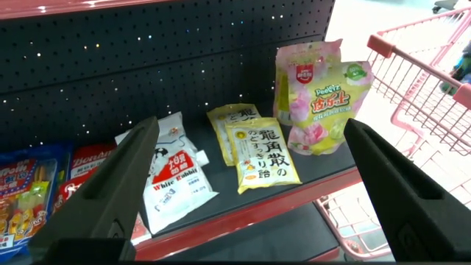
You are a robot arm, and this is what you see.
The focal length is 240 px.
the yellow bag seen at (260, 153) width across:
12.2 cm
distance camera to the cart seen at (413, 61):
45.7 cm
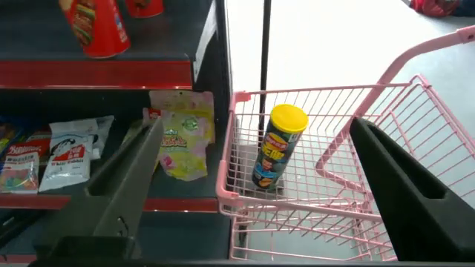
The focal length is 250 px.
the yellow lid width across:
6.6 cm
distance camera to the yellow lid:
43.4 cm
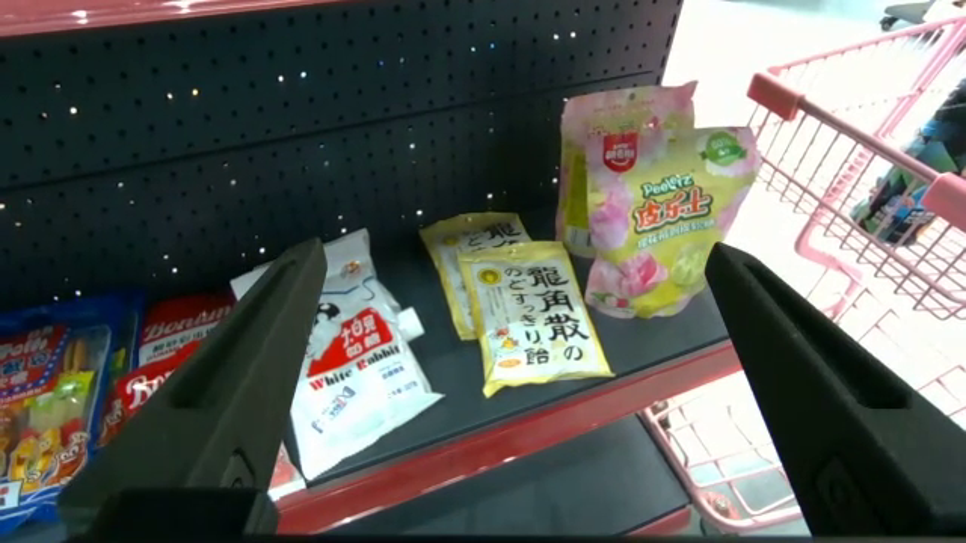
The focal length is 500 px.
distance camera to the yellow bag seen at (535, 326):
51.8 cm
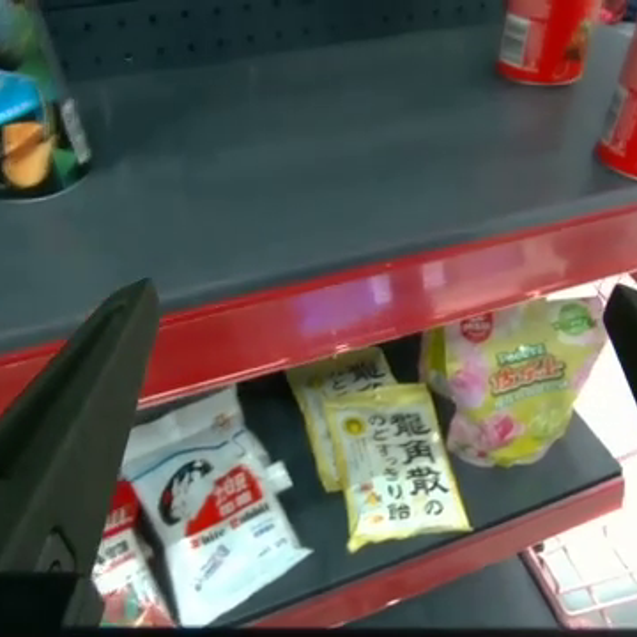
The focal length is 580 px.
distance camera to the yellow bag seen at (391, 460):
65.5 cm
